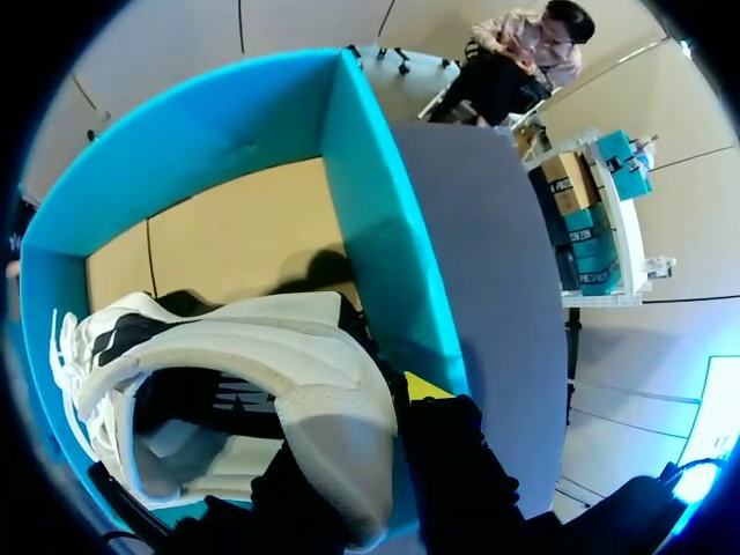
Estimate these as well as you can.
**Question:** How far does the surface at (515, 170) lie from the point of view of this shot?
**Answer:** About 319 mm

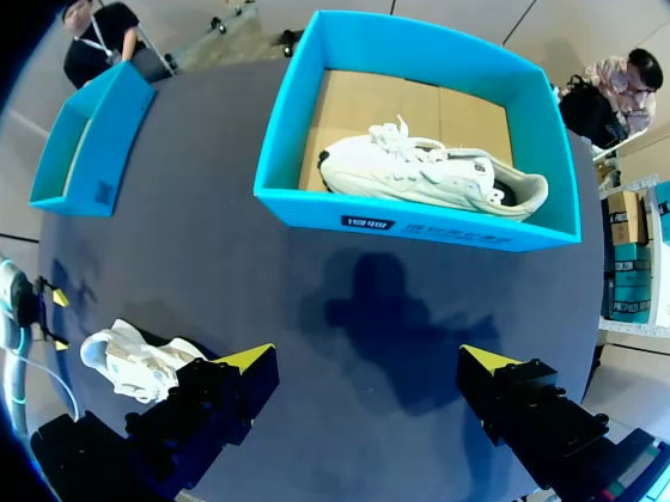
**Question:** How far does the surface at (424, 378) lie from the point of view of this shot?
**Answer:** About 323 mm

